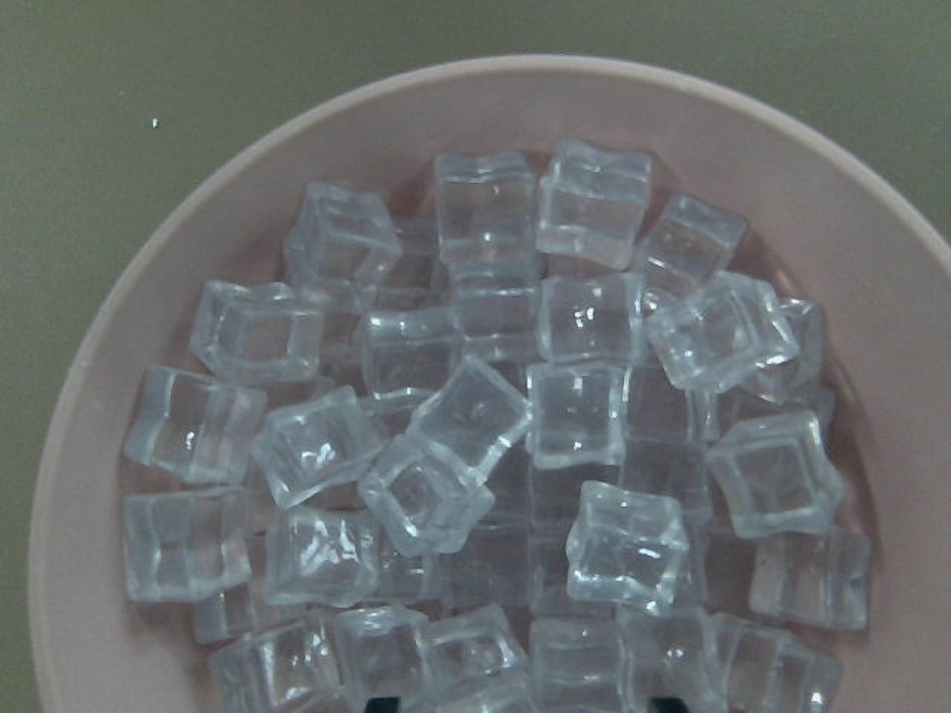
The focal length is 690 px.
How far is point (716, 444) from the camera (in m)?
0.166
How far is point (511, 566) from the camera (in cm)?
17.7
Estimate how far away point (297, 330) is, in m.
0.167
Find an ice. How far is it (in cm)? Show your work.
Position in the image: (196, 422)
Endpoints: (138, 411), (248, 444)
Apparent span = √((248 − 138)² + (444 − 411)²) = 115 px
Physical span ≈ 2.5 cm
Depth = focal length × physical span ÷ apparent span = 690 × 2.5 ÷ 115 = 15.0 cm
